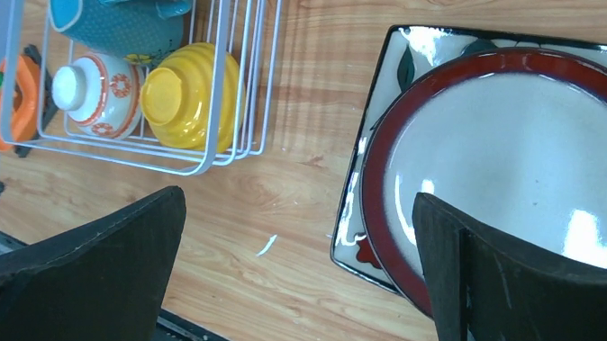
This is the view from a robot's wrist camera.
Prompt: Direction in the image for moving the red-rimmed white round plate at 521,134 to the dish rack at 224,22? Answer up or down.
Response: Up.

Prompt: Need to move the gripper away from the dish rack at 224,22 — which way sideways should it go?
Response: Right.

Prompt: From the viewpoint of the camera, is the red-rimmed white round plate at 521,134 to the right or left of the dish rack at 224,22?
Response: Right.

